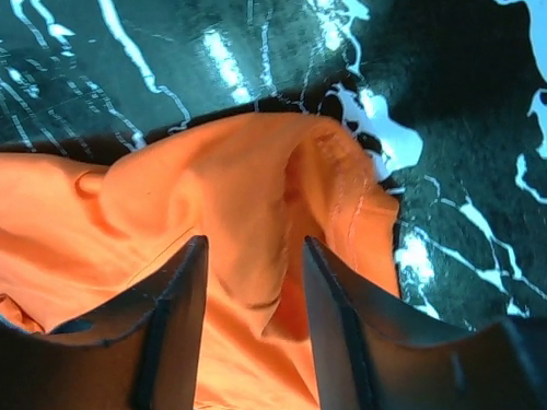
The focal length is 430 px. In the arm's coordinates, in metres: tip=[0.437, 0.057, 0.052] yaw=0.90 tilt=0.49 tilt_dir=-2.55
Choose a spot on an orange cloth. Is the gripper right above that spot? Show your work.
Orange cloth: pixel (51, 234)
Where the gripper would land: (283, 200)
Offset right in the picture ≈ -0.182 m
Offset up in the picture ≈ -0.114 m
Picture right, in the arm's axes = (cos(yaw), sin(yaw)) = (cos(0.90), sin(0.90)) = (0.622, 0.783)
Picture up, in the arm's axes = (-sin(yaw), cos(yaw)) = (-0.783, 0.622)
Move = offset right · picture right + offset up · picture up = -0.182 · (0.622, 0.783) + (-0.114) · (-0.783, 0.622) = (-0.024, -0.213) m
Target = tip + move = (0.437, 0.057) + (-0.024, -0.213) = (0.413, -0.156) m
Distance to move = √((-0.024)² + (-0.213)²) = 0.214 m
Lined up (within 0.02 m)? 0.214 ≥ 0.02, so no
